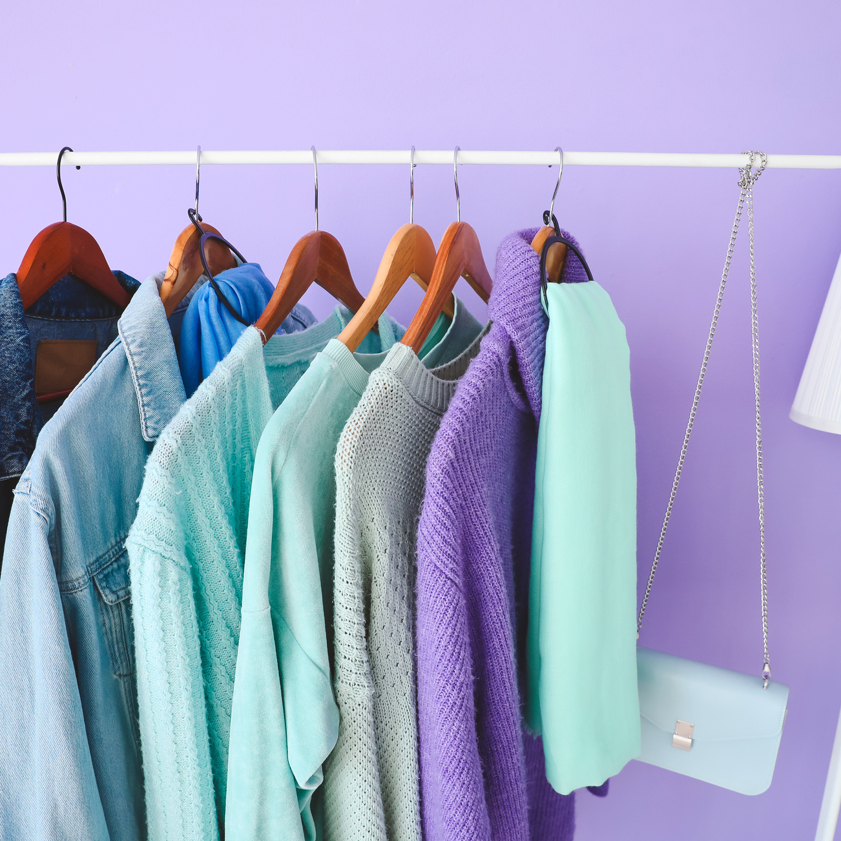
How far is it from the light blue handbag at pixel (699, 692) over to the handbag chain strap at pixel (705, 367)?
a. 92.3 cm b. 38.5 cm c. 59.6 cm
b

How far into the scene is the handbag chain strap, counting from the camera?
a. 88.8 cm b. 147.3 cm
a

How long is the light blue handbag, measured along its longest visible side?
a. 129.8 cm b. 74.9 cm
b

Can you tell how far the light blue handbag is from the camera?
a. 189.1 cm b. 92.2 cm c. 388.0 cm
b

